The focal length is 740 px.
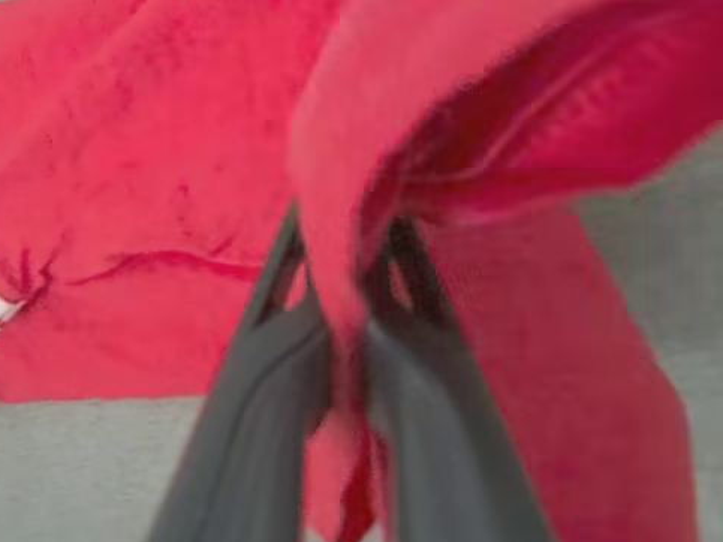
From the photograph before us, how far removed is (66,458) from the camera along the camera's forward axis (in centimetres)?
28.1

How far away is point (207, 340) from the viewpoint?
23.1 cm

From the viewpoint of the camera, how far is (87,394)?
0.261 metres

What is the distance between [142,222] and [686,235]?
154mm

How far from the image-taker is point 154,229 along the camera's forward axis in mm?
227

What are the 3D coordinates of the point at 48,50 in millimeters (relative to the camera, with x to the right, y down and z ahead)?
(-102, -72, 228)

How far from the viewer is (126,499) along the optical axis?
0.884 feet

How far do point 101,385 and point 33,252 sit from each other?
0.169ft

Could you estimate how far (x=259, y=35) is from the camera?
19.7cm

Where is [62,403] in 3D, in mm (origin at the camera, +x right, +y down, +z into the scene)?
(-111, 49, 276)

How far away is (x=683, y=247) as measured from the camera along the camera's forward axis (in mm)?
168

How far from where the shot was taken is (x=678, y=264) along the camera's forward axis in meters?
0.169

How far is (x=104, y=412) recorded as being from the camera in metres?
0.267

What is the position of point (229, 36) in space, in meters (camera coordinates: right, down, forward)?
(-0.037, -0.066, 0.200)
